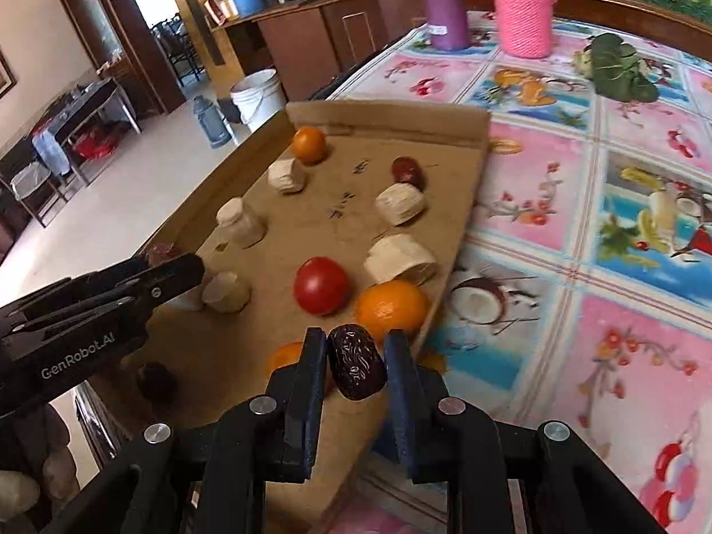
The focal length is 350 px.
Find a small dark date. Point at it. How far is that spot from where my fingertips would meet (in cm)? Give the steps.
Where the fingertips would meet: pixel (354, 343), depth: about 12.9 cm
Small dark date: pixel (357, 367), depth: about 11.6 cm
Ahead = object depth - fingertip depth = 11.6 - 12.9 = -1.3 cm
Right of the fingertips: about 0.1 cm
Down from the fingertips: about 0.5 cm
Total distance = sqrt(ahead^2 + right^2 + down^2) = sqrt((-1.3)^2 + 0.1^2 + 0.5^2) = 1.4 cm
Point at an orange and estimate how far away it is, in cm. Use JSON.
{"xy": [391, 307], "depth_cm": 15.7}
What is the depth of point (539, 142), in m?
0.255
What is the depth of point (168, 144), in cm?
252.1
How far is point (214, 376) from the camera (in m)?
0.188
